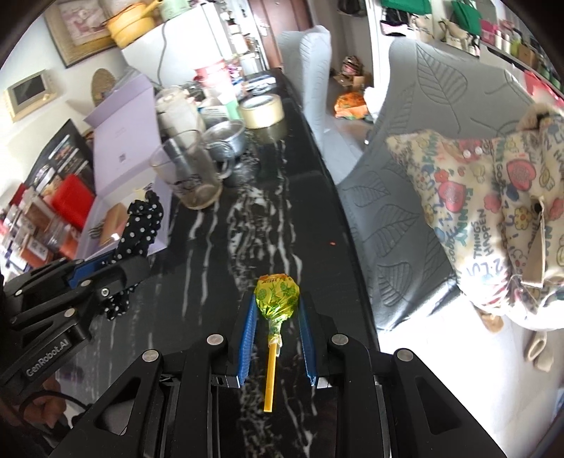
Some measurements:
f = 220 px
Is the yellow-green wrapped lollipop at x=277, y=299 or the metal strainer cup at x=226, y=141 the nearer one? The yellow-green wrapped lollipop.
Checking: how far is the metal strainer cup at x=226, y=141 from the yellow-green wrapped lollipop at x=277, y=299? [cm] 32.1 cm.
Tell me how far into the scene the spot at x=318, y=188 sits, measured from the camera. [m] 0.307 m.
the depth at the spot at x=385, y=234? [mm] 378 mm.
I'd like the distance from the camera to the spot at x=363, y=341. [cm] 18.8 cm.
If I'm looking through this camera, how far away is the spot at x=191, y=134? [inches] 11.2 in.
